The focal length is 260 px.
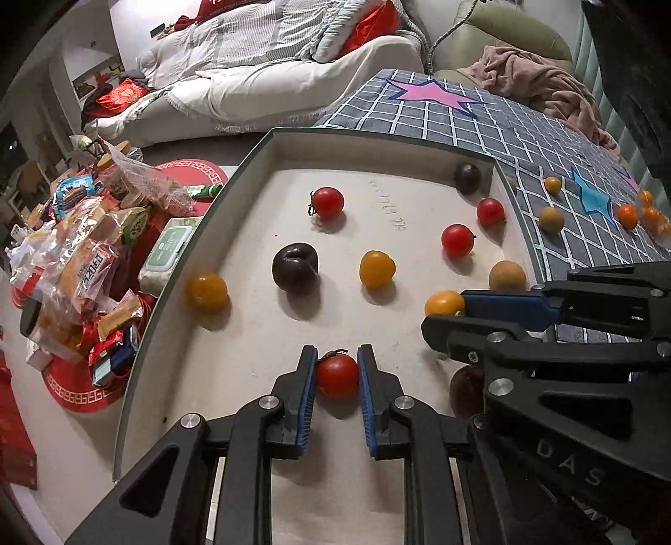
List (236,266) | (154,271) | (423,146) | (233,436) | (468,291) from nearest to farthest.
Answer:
(233,436), (468,291), (236,266), (423,146), (154,271)

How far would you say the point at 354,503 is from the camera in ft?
0.30

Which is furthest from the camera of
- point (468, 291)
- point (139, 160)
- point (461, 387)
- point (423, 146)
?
point (139, 160)

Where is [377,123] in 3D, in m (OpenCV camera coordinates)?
(0.049, -0.202, 0.274)

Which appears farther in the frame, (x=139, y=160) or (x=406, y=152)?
(x=139, y=160)

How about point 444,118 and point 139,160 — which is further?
point 139,160

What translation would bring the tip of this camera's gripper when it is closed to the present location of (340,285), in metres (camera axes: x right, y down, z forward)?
(0.002, -0.035, 0.023)

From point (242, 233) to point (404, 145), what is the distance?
15.4 cm

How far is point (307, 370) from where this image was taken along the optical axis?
0.10 metres

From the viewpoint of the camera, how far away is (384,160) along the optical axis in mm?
208

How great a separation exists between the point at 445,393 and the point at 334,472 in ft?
0.23

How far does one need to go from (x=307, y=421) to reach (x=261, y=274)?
0.10 metres

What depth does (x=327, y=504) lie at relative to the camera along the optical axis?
93mm

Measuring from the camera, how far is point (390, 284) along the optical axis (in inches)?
6.03

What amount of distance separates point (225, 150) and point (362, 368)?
1549mm

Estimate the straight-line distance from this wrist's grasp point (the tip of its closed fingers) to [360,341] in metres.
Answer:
0.01

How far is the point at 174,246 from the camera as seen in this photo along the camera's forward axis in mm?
362

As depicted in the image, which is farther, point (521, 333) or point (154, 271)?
point (154, 271)

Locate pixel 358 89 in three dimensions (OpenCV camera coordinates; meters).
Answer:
(0.036, -0.342, 0.353)

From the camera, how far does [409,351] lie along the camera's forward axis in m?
0.13

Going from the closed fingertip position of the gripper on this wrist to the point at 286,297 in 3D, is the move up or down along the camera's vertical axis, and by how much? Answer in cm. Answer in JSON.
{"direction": "up", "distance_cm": 2.8}

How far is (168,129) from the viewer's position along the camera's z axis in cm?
114.3

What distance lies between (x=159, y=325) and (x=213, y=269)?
0.181ft

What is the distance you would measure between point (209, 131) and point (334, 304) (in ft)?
4.85

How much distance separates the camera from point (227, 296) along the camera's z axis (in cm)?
14.7

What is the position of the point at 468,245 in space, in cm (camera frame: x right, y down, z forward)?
(8.4, -2.6, 15.1)

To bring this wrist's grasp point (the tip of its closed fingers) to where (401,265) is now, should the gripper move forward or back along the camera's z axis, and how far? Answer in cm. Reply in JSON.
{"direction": "forward", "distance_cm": 2.9}
